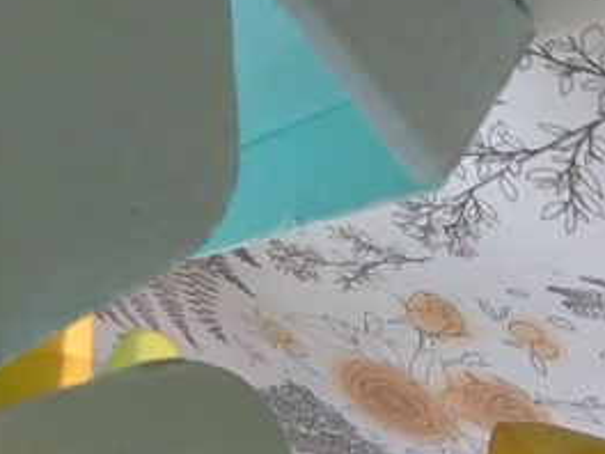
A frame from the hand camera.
Measured from the camera, the box at (x=46, y=14) is 0.107m away.
Point (x=310, y=400) lies at roughly 0.330m from the camera.
Point (x=156, y=44) lies at roughly 0.115m from the camera.
